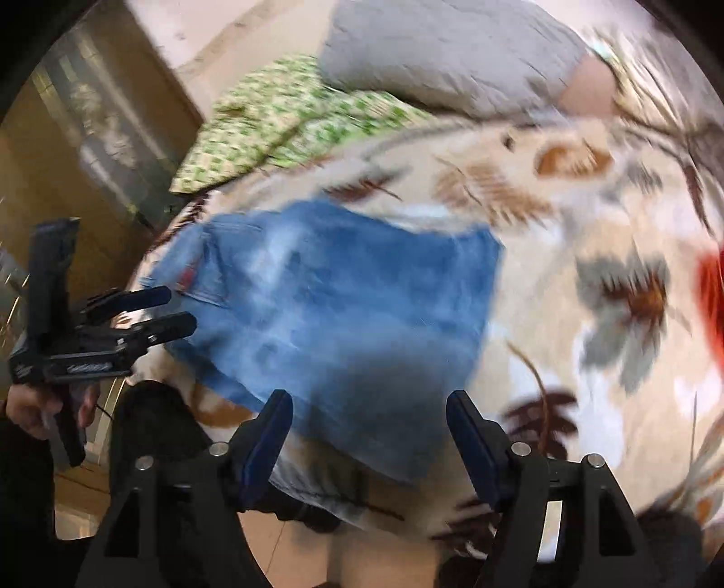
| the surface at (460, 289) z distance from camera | 171 millimetres |
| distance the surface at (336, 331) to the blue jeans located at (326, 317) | 17 millimetres |
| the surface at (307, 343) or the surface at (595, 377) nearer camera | The surface at (595, 377) |
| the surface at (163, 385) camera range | 259 millimetres |
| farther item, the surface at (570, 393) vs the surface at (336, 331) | The surface at (336, 331) |
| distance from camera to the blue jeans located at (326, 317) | 198 millimetres |
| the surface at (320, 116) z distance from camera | 468 millimetres |
